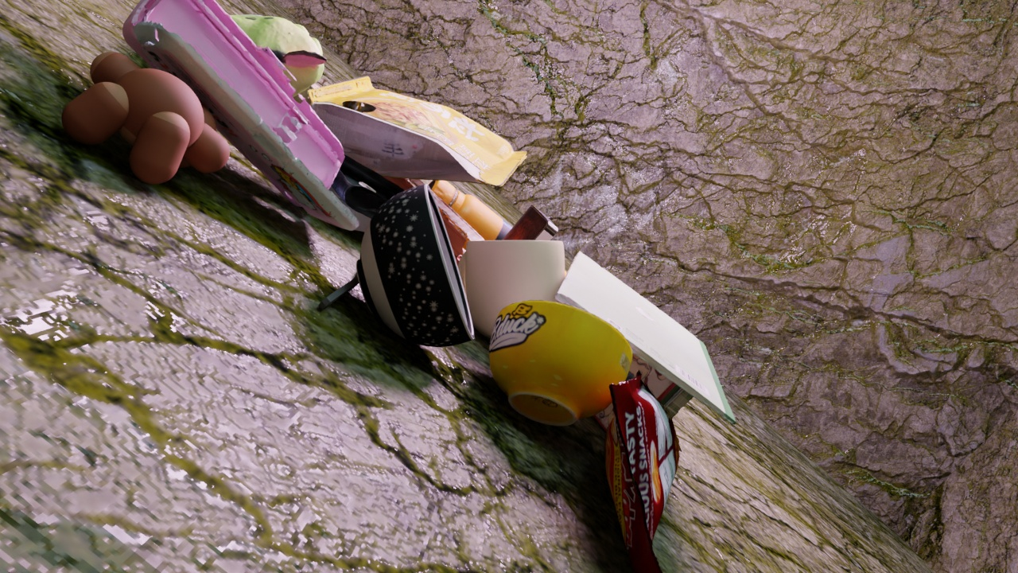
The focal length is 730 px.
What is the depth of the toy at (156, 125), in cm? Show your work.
Edges: (90, 69), (229, 156)
True span: about 10.6 cm
Span in pixels = sqrt((229 - 90)^2 + (156 - 69)^2) = 164 px
Distance = focal length * true span / span in pixels = 730 * 10.6 / 164 = 47.2 cm
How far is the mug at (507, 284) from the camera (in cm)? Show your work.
Edges: (459, 266), (565, 266)
True span: about 10.7 cm
Span in pixels = 565 - 459 = 106 px
Distance = focal length * true span / span in pixels = 730 * 10.7 / 106 = 73.7 cm
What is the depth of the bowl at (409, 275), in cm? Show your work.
Edges: (397, 193), (447, 346)
True span: about 11.9 cm
Span in pixels = sqrt((447 - 397)^2 + (346 - 193)^2) = 161 px
Distance = focal length * true span / span in pixels = 730 * 11.9 / 161 = 54.0 cm
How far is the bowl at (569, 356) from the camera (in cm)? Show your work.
Edges: (489, 358), (632, 358)
True span: about 11.7 cm
Span in pixels = 632 - 489 = 143 px
Distance = focal length * true span / span in pixels = 730 * 11.7 / 143 = 59.7 cm
